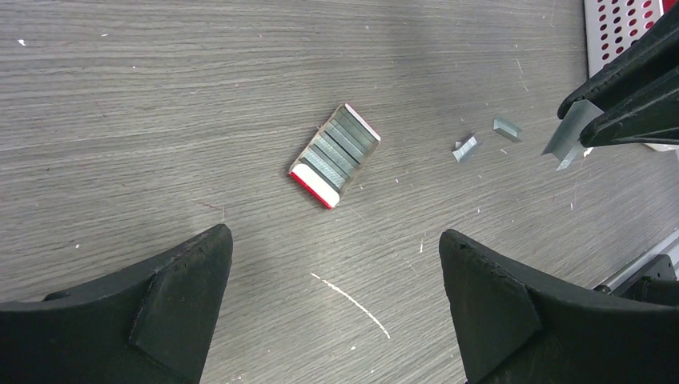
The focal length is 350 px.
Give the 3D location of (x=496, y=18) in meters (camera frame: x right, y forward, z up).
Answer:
(0.174, 0.381, 0.196)

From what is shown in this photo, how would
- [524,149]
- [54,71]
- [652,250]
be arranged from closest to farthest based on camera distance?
[54,71], [524,149], [652,250]

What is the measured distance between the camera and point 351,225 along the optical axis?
0.821 feet

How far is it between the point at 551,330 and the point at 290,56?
23.2cm

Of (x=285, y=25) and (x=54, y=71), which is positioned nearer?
(x=54, y=71)

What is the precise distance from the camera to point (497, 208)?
330 millimetres

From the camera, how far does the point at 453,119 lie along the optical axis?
0.320 metres

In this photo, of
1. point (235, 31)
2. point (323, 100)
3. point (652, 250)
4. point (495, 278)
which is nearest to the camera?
point (495, 278)

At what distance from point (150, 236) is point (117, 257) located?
19 mm

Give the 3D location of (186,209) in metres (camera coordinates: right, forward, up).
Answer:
(-0.088, 0.199, -0.009)

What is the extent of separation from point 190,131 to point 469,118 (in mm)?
251

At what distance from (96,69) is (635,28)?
56.9 cm

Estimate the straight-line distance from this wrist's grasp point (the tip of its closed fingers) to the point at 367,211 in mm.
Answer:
111

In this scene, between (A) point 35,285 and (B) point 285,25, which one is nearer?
(A) point 35,285

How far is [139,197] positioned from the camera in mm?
189

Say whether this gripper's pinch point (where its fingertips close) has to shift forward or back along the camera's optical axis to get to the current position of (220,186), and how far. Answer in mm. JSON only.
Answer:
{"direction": "forward", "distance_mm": 61}

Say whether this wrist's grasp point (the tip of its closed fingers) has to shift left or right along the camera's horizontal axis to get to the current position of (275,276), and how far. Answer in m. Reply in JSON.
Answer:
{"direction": "left", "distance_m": 0.038}

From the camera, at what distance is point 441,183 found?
300 millimetres

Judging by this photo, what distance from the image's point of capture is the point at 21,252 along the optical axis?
0.529 ft

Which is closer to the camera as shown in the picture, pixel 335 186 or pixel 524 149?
pixel 335 186

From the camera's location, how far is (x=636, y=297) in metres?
0.408

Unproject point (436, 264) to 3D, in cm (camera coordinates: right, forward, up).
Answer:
(8.0, 28.3, -5.7)

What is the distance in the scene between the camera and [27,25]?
176 millimetres

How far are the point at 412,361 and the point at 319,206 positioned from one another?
0.136 meters

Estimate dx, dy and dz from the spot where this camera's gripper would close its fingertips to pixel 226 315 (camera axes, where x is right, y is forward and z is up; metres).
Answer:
(-0.063, 0.051, -0.053)

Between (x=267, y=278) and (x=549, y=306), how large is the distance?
0.562ft

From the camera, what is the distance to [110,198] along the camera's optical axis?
182mm
